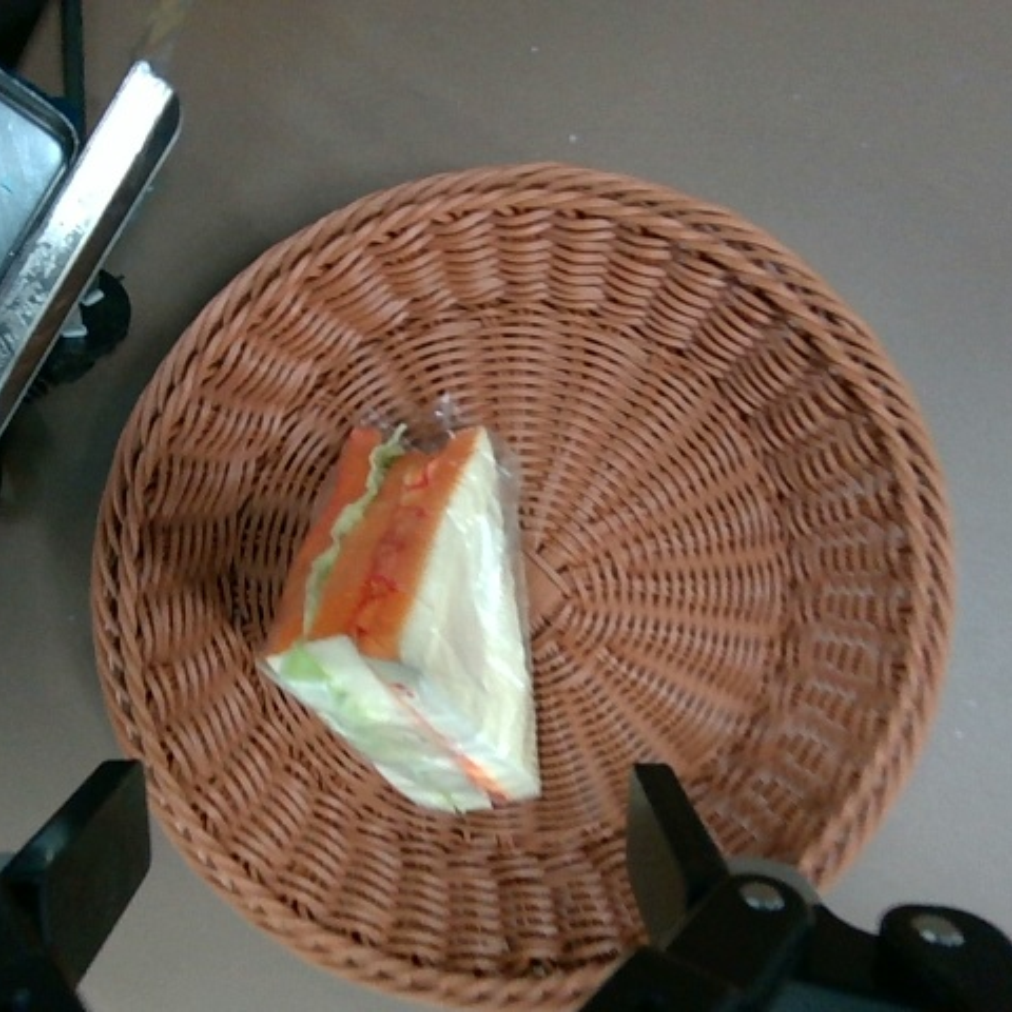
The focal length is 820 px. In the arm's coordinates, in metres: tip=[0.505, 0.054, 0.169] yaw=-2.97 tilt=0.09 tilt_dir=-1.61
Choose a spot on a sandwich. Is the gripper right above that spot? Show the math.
Sandwich: pixel (410, 623)
Spot straight below the gripper: (403, 704)
Error right in the image ≈ 0.003 m
Error up in the image ≈ 0.024 m
Image right, in the arm's axes = (cos(yaw), sin(yaw)) = (cos(-2.97), sin(-2.97)) = (-0.985, -0.171)
Image up, in the arm's axes = (-sin(yaw), cos(yaw)) = (0.171, -0.985)
Move = error right × image right + error up × image up = 0.003 × (-0.985, -0.171) + 0.024 × (0.171, -0.985) = (0.001, -0.024) m
Target = tip + move = (0.505, 0.054) + (0.001, -0.024) = (0.506, 0.030) m
Length of the move = √(0.001² + (-0.024)²) = 0.024 m
Lined up (within 0.02 m)? 0.024 ≥ 0.02, so no
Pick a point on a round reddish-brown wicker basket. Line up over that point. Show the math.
Round reddish-brown wicker basket: pixel (722, 422)
Spot straight below the gripper: (403, 704)
Error right in the image ≈ 0.119 m
Error up in the image ≈ 0.076 m
Image right, in the arm's axes = (cos(yaw), sin(yaw)) = (cos(-2.97), sin(-2.97)) = (-0.985, -0.171)
Image up, in the arm's axes = (-sin(yaw), cos(yaw)) = (0.171, -0.985)
Move = error right × image right + error up × image up = 0.119 × (-0.985, -0.171) + 0.076 × (0.171, -0.985) = (-0.104, -0.095) m
Target = tip + move = (0.505, 0.054) + (-0.104, -0.095) = (0.401, -0.041) m
Length of the move = √((-0.104)² + (-0.095)²) = 0.141 m
Lined up before moving (within 0.02 m)? 0.141 ≥ 0.02, so no
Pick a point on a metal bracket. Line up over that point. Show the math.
Metal bracket: pixel (28, 319)
Spot straight below the gripper: (403, 704)
Error right in the image ≈ -0.108 m
Error up in the image ≈ 0.106 m
Image right, in the arm's axes = (cos(yaw), sin(yaw)) = (cos(-2.97), sin(-2.97)) = (-0.985, -0.171)
Image up, in the arm's axes = (-sin(yaw), cos(yaw)) = (0.171, -0.985)
Move = error right × image right + error up × image up = -0.108 × (-0.985, -0.171) + 0.106 × (0.171, -0.985) = (0.125, -0.086) m
Target = tip + move = (0.505, 0.054) + (0.125, -0.086) = (0.630, -0.032) m
Length of the move = √(0.125² + (-0.086)²) = 0.152 m
Lined up before moving (within 0.02 m)? 0.152 ≥ 0.02, so no
